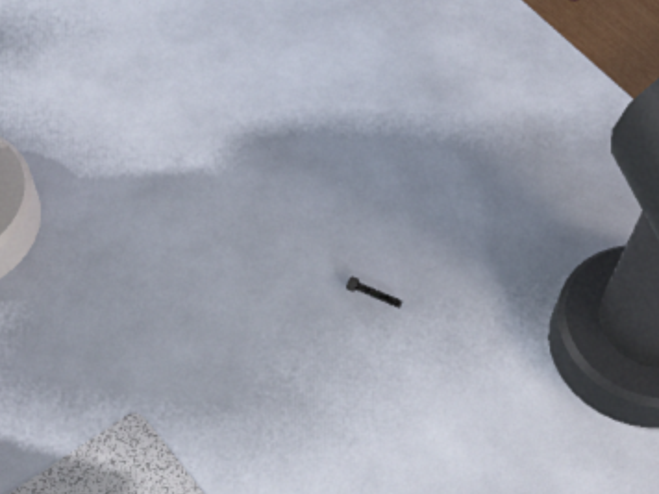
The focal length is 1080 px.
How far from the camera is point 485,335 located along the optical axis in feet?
2.22

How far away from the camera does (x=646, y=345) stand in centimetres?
61.3

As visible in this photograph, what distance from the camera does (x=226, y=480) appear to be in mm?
619

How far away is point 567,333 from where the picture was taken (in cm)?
64.1

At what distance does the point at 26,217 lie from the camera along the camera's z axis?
683mm

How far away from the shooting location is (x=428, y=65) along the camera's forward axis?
804 millimetres

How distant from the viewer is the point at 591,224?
72.8 cm
